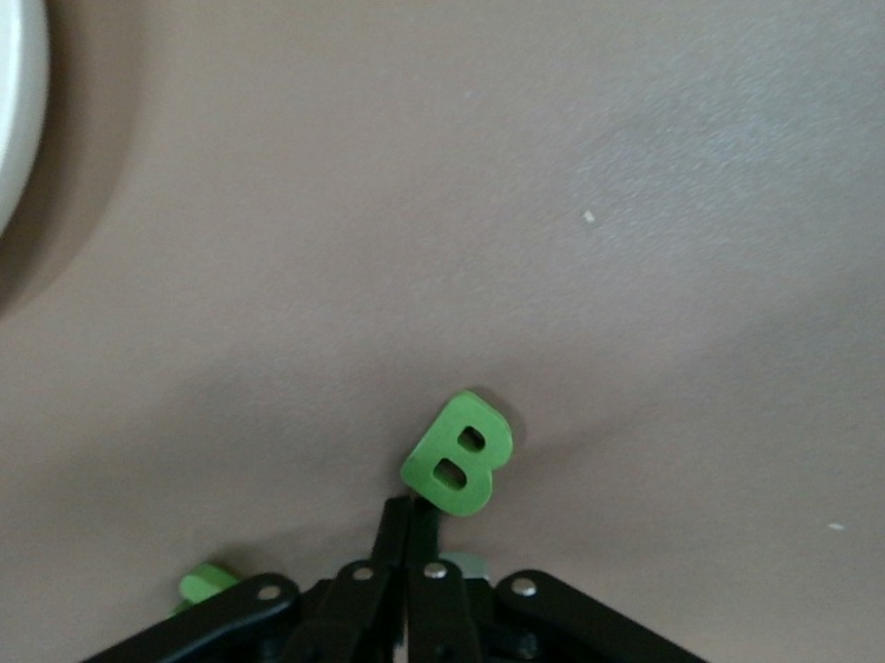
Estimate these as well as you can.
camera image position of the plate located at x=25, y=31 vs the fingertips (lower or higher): higher
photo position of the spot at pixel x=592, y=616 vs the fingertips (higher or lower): lower
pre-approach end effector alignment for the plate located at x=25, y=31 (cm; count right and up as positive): [-10.3, +14.3]
